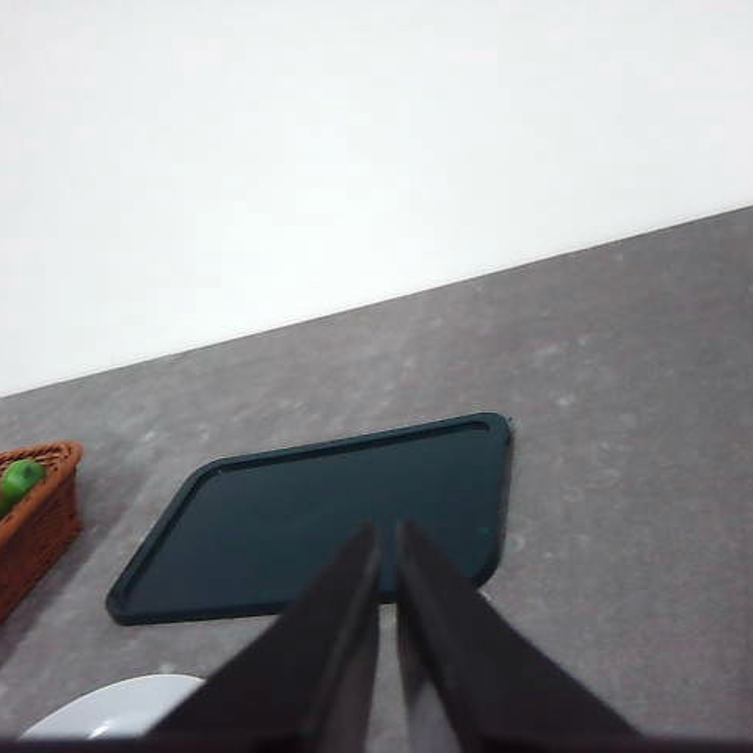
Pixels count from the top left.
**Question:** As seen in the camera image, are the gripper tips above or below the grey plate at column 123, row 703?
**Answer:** above

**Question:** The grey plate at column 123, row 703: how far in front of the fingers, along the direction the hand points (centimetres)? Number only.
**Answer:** 18.6

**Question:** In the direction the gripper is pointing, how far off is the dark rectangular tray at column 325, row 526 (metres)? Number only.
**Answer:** 0.293

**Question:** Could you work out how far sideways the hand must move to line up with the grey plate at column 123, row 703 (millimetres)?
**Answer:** 140 to the left

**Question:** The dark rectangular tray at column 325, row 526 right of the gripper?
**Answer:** nope

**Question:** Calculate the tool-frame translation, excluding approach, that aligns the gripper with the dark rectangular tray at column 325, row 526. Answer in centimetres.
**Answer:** 3.9 to the left, then 18.9 down

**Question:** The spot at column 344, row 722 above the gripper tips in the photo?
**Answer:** nope

